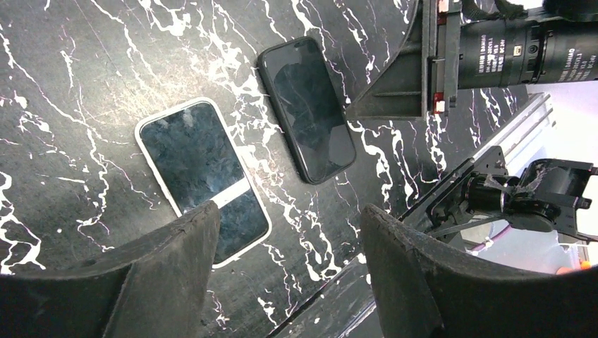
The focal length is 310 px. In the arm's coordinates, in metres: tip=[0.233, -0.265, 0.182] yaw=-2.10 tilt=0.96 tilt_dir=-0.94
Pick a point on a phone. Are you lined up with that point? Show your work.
Phone: at (291, 63)
Spot straight below the gripper: (210, 187)
Error right in the image ≈ 0.087 m
Error up in the image ≈ 0.127 m
Image right, in the arm's axes = (cos(yaw), sin(yaw)) = (cos(-2.10), sin(-2.10)) = (-0.505, -0.863)
Image up, in the arm's axes = (-sin(yaw), cos(yaw)) = (0.863, -0.505)
Move = error right * image right + error up * image up = 0.087 * (-0.505, -0.863) + 0.127 * (0.863, -0.505) = (0.066, -0.139) m
Goal = tip + move = (0.233, -0.265) + (0.066, -0.139) = (0.299, -0.404) m
Distance to move = sqrt(0.066^2 + (-0.139)^2) = 0.154 m
Lined up (within 0.02 m)? 0.154 >= 0.02, so no
